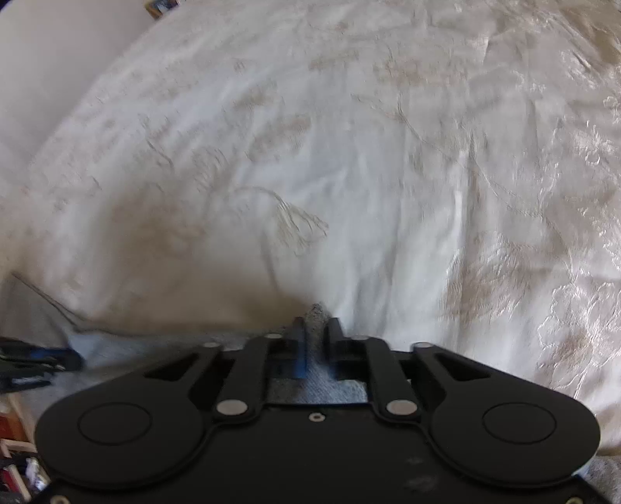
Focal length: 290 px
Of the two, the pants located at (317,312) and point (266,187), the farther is point (266,187).
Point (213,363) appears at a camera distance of 79 millimeters.
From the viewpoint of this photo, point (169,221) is 232 millimeters away.
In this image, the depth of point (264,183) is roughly 216 millimeters.
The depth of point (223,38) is 372 millimeters.
